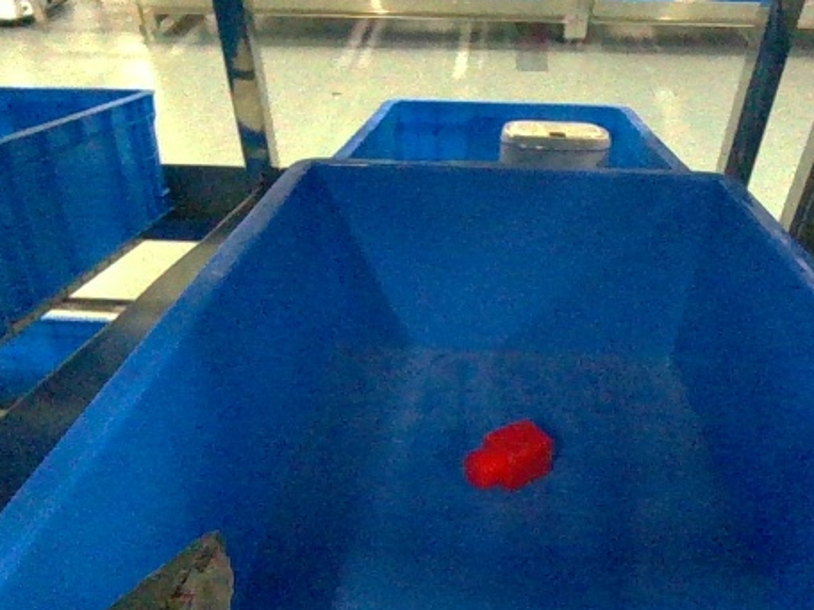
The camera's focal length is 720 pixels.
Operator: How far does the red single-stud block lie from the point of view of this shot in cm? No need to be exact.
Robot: 49 centimeters
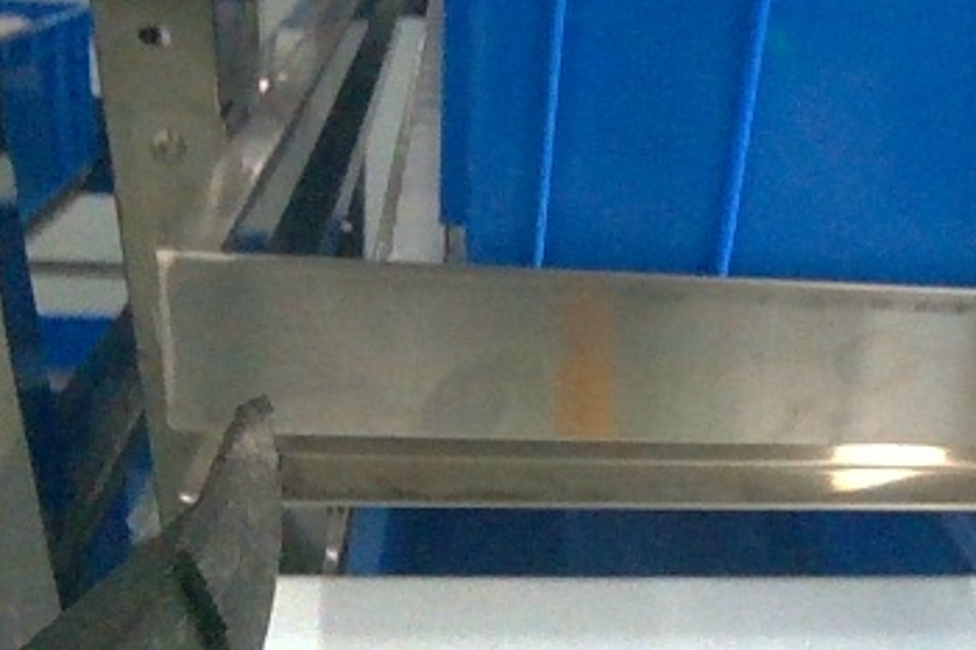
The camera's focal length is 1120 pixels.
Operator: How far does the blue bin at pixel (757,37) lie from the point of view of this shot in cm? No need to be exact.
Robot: 37 centimeters
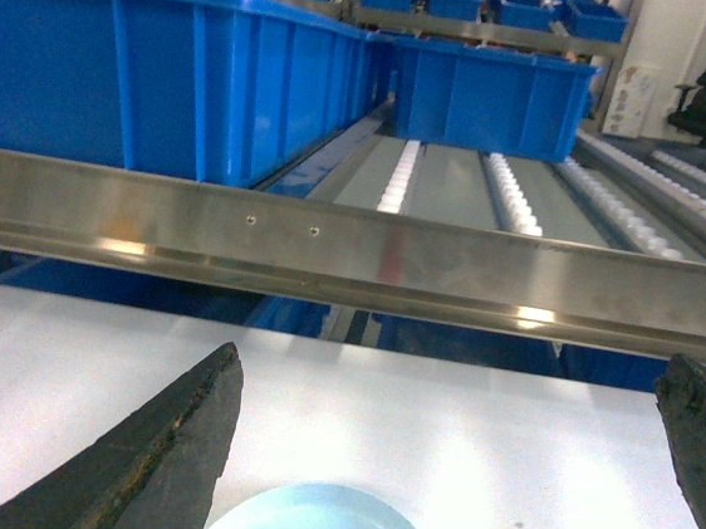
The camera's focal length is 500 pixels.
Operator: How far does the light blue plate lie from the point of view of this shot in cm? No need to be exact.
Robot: 38 centimeters
